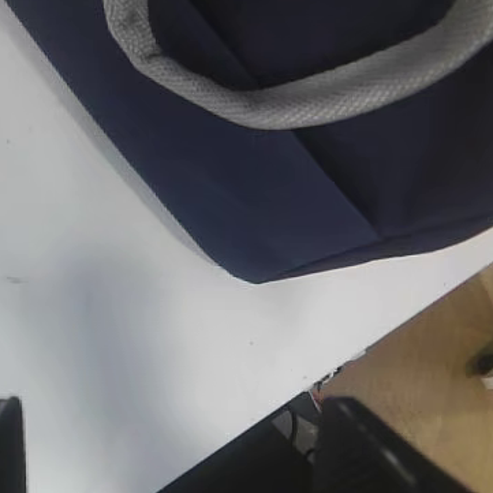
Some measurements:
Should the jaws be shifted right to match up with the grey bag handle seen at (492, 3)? Yes.
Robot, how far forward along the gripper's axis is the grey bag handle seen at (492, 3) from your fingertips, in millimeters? Approximately 71 mm.
